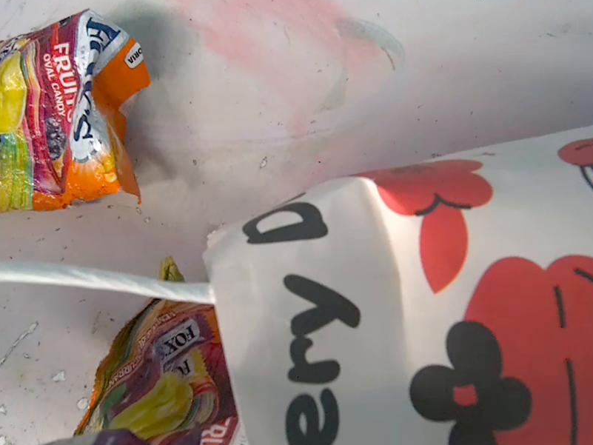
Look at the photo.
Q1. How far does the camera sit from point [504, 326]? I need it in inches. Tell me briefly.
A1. About 4.4 inches from the camera.

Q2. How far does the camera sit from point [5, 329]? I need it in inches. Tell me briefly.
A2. About 12.6 inches from the camera.

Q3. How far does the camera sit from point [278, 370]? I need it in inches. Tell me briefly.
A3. About 3.9 inches from the camera.

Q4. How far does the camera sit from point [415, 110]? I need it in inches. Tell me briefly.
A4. About 12.9 inches from the camera.

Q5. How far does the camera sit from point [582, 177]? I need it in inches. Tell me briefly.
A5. About 5.3 inches from the camera.

